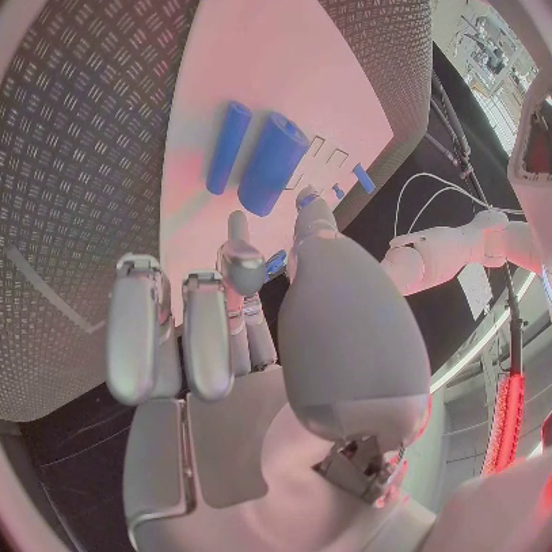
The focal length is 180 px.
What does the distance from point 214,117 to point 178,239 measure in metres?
0.10

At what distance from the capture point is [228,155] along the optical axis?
104mm

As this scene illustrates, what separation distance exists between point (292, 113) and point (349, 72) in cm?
6.2

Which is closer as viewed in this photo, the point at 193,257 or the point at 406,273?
the point at 193,257

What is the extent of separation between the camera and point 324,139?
0.485 feet

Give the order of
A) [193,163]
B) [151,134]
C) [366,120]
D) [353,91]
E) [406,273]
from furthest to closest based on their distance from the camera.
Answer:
[406,273]
[366,120]
[353,91]
[193,163]
[151,134]

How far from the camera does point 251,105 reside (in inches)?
3.73

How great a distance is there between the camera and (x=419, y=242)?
32.5cm

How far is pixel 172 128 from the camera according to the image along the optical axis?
3.04 inches

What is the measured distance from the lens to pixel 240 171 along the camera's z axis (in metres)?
0.14

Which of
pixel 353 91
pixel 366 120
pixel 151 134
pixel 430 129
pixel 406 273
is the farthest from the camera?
pixel 430 129

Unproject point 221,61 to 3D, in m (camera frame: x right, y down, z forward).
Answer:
(-0.028, -0.084, 0.064)

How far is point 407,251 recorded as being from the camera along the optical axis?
0.32m

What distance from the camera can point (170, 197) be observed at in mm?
112

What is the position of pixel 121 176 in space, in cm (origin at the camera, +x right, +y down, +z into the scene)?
(-9.0, -4.4, 7.8)

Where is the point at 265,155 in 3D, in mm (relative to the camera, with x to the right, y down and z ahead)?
(-8, -64, 112)

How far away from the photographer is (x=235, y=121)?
0.09 metres

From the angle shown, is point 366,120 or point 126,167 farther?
point 366,120

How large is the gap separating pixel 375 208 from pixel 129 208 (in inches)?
35.05

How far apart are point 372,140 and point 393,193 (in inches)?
22.74

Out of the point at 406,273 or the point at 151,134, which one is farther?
the point at 406,273

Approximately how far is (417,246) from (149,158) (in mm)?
450
